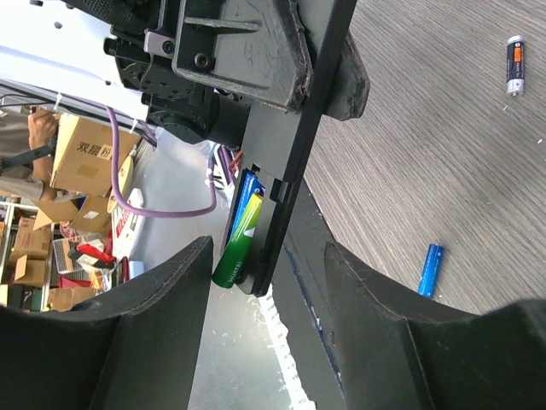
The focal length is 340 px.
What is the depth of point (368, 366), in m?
0.077
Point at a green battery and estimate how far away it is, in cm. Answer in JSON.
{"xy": [237, 246], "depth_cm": 14.0}
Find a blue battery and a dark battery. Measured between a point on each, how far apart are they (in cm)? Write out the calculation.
Blue battery: pixel (246, 198), depth ~ 14.5 cm
Dark battery: pixel (513, 64), depth ~ 22.9 cm
Difference in the image plane ~ 20.1 cm
Depth difference = 22.9 - 14.5 = 8.4 cm
Total distance = sqrt(difference in the image plane**2 + depth difference**2) = sqrt(20.1**2 + 8.4**2) = 21.8 cm
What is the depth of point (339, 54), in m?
0.107
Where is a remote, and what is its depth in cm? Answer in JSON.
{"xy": [294, 162], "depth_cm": 12.0}
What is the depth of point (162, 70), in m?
0.259
